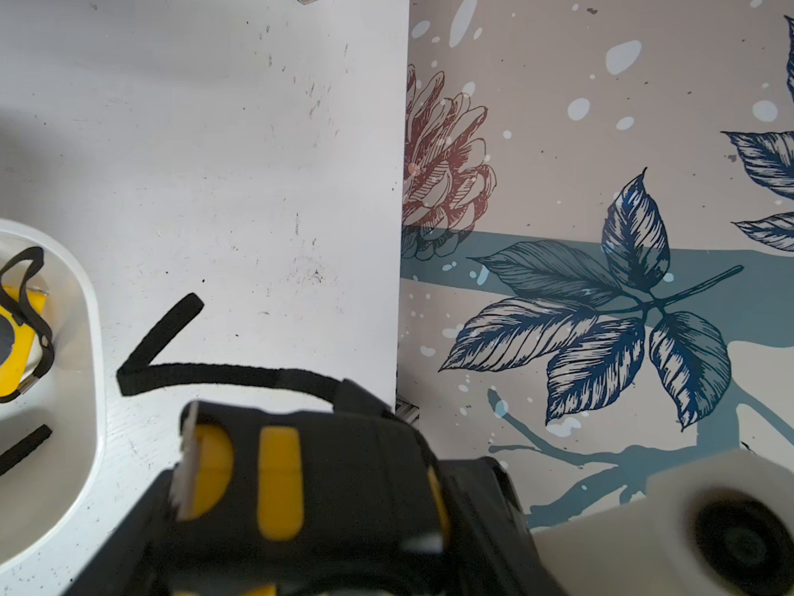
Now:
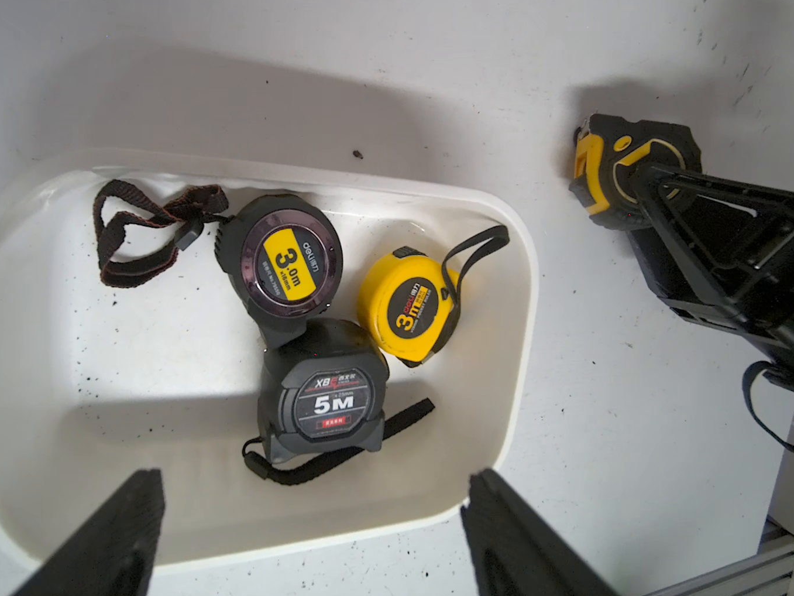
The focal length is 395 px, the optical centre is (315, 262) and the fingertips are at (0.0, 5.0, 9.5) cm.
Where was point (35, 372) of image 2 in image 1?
out of view
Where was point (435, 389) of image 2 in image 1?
[51, 412]
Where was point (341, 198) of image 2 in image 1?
out of view
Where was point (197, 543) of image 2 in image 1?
out of view
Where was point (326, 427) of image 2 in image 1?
out of view
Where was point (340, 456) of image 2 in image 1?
out of view
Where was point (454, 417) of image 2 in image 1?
[65, 438]
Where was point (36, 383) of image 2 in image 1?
out of view
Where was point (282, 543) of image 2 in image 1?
out of view
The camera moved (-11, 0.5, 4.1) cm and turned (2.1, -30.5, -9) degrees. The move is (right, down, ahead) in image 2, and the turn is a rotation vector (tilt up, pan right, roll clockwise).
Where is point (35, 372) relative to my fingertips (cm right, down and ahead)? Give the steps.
Same point in image 1: out of view, so can't triangulate
Depth by eye ≈ 18.2 cm
Right of the camera ≈ -12.9 cm
Down from the camera ≈ 4.7 cm
Offset = (right, down, depth) - fingertips = (-12.9, 4.7, 18.2) - (0.0, 5.0, 9.5) = (-12.9, -0.3, 8.7) cm
If I closed now, would that point be between the fingertips? no
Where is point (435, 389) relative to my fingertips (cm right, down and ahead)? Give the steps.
Same point in image 1: (51, 412)
Lens distortion: small
With the camera's turn undone = (51, 412) rotated by (-2.1, 30.5, 9) degrees = (274, 379)
Parallax in x = 274 - 435 = -161 px
Pixels from centre = 274 - 315 = -41 px
Depth = (focal length * move right - pixels from centre * move ahead) / parallax = (395 * (-11) - (-41) * 4.1) / (-161) = (-4345 - (-168.1)) / (-161) = -4176.9 / (-161) = 25.9 cm
Right of the camera ≈ 7.9 cm
Down from the camera ≈ 7.8 cm
Offset = (right, down, depth) - fingertips = (7.9, 7.8, 25.9) - (0.0, 5.0, 9.5) = (7.9, 2.8, 16.4) cm
If I closed now, would that point be between the fingertips? no
